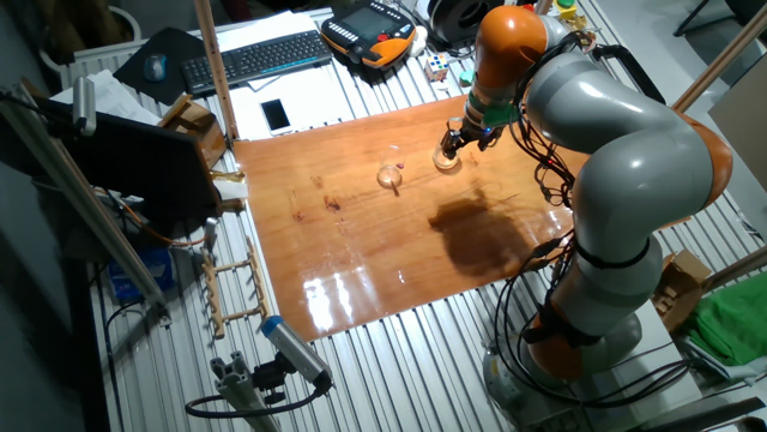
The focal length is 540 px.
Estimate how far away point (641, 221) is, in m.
0.715
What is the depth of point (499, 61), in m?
0.979
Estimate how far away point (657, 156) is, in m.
0.703
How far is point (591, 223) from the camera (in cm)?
74.4
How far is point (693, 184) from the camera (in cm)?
69.9
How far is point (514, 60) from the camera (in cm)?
97.0
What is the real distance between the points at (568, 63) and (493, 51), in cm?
15.8
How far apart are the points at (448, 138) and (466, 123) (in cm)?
6.1
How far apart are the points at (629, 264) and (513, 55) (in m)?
0.414
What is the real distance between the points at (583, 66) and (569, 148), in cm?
12.7
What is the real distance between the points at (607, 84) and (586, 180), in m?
0.185
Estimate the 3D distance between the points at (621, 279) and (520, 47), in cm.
42.8
